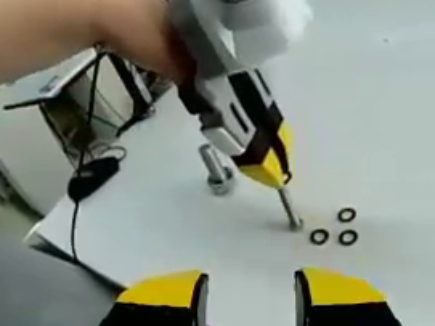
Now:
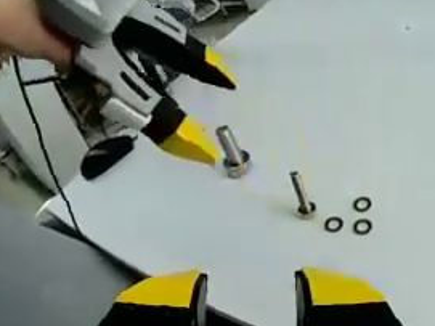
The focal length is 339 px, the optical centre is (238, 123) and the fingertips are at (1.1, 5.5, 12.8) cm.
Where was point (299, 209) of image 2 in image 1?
[287, 223]
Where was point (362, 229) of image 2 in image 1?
[348, 240]
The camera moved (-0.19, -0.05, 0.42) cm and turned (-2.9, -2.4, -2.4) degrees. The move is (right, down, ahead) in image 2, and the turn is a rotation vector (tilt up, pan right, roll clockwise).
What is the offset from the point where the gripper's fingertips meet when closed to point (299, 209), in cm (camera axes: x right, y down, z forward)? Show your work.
Same point in image 1: (287, 223)
Lens distortion: small
Corrected for the turn = (287, 223) rotated by (2.9, 2.4, 2.4) degrees = (297, 207)
Shift in x = 297 − 299 = -2 px, too small to triangulate
Estimated depth ≈ 33.7 cm
Right of the camera ≈ 6.2 cm
Down from the camera ≈ 8.9 cm
From the fingertips = (right, down, depth) − fingertips = (6.2, 8.9, 33.7) − (1.1, 5.5, 12.8) = (5.1, 3.4, 20.9) cm
Between the fingers? no
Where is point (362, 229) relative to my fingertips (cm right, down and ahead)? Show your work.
Same point in image 1: (348, 240)
Lens distortion: too large to triangulate
Estimated depth ≈ 29.7 cm
Right of the camera ≈ 11.9 cm
Down from the camera ≈ 10.2 cm
From the fingertips = (right, down, depth) − fingertips = (11.9, 10.2, 29.7) − (1.1, 5.5, 12.8) = (10.8, 4.7, 16.9) cm
Between the fingers? no
